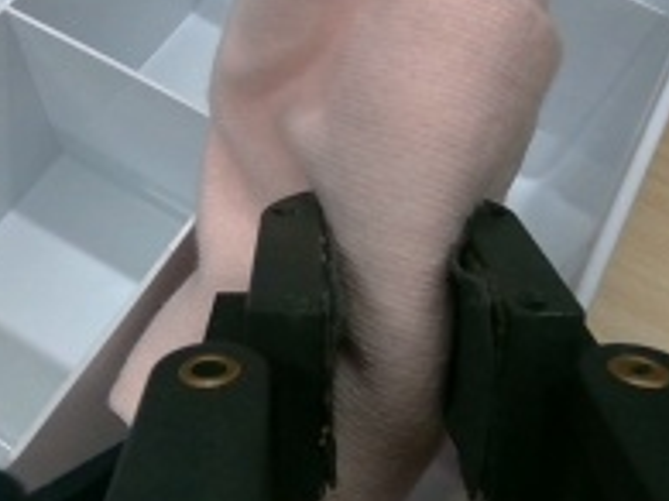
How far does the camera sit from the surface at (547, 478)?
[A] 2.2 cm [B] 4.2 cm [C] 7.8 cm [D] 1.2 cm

C

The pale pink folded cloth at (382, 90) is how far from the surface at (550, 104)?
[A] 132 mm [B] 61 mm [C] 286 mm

A

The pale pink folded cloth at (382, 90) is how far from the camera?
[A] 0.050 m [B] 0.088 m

B

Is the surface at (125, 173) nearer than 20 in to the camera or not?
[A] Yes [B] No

A

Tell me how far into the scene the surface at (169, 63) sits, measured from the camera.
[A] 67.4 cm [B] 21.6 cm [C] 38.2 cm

B

